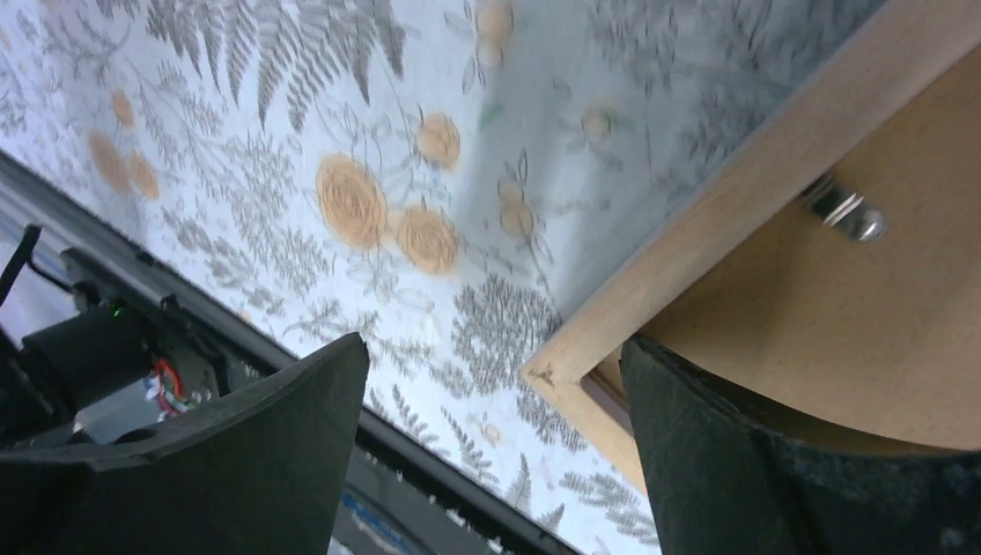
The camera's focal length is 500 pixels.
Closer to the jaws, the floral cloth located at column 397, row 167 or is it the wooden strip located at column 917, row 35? the floral cloth
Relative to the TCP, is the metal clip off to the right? yep
